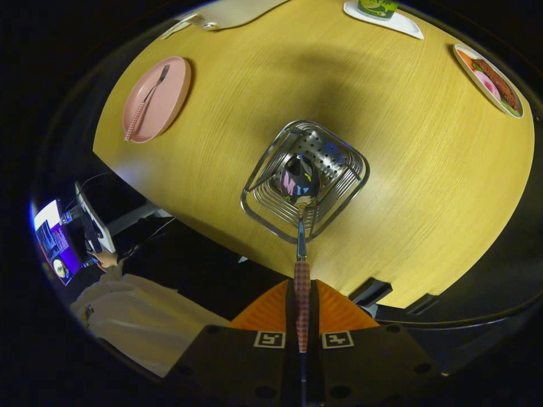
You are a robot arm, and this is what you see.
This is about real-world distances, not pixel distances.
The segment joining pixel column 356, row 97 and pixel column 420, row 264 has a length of 31.1 cm.
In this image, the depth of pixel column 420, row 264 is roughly 21.9 cm.
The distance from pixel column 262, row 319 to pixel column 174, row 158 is 30.0 cm.
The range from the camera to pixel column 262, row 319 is 8.4 cm.
